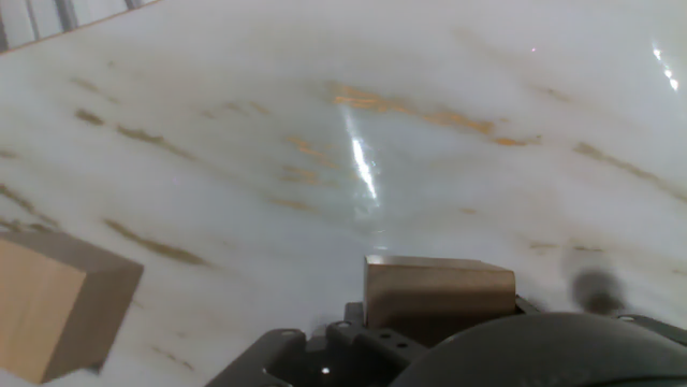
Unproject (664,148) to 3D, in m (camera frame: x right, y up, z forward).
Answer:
(0.184, 0.027, 0.285)

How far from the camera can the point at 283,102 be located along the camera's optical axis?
30.0 cm

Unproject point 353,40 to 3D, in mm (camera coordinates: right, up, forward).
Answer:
(2, 96, 300)

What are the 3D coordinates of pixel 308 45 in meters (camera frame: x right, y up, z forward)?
(-0.026, 0.093, 0.302)

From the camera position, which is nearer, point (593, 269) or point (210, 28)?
point (593, 269)

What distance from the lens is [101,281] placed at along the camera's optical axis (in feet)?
0.838

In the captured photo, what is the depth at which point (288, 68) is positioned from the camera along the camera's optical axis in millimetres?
301

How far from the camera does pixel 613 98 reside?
289 millimetres

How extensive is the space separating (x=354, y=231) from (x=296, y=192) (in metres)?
0.042

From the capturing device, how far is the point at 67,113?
307mm

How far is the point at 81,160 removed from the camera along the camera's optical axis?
0.305m

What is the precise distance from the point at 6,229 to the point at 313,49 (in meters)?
0.222

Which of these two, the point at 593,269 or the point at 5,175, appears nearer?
the point at 593,269

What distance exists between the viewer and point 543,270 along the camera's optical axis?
284 mm

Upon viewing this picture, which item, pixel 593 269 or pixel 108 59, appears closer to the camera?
pixel 593 269

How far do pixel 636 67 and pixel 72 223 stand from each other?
13.94 inches

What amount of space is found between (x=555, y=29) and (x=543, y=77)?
0.100 ft

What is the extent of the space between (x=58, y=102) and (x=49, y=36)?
46 millimetres

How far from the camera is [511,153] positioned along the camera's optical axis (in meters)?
0.290

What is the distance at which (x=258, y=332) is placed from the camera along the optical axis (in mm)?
291

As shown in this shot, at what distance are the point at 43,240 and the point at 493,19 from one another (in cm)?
28.9
